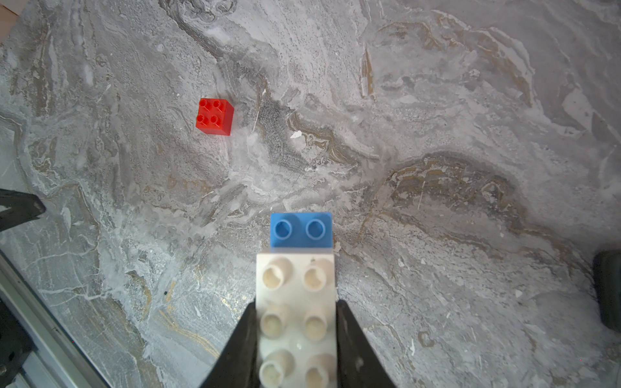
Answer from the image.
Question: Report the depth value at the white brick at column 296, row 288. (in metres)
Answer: around 0.083 m

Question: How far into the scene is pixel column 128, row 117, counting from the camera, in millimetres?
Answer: around 274 mm

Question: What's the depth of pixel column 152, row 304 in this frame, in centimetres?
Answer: around 24.2 cm

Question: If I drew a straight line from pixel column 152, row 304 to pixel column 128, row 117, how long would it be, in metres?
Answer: around 0.214 m

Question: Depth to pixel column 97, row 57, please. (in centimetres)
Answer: around 29.3 cm

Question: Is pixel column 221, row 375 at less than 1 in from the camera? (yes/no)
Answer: no

